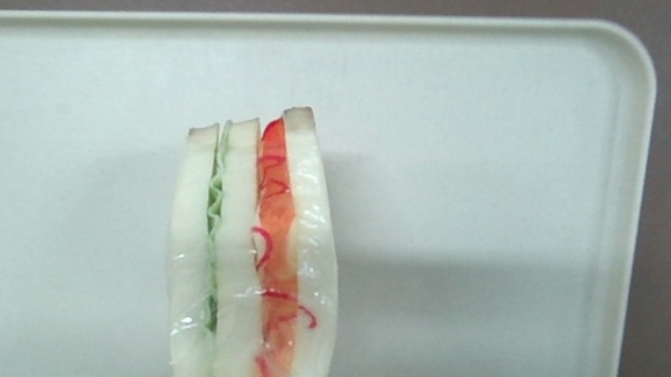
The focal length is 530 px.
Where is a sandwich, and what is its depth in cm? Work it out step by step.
Pixel: (252, 315)
Endpoints: (171, 324), (337, 320)
Size in pixels = √((337 - 171)² + (324 - 320)²) = 166 px
Real size ≈ 4.3 cm
Distance = focal length · real size / size in pixels = 530 · 4.3 / 166 = 13.7 cm
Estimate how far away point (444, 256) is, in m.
0.272
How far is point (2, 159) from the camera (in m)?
0.266
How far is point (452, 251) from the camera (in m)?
0.271
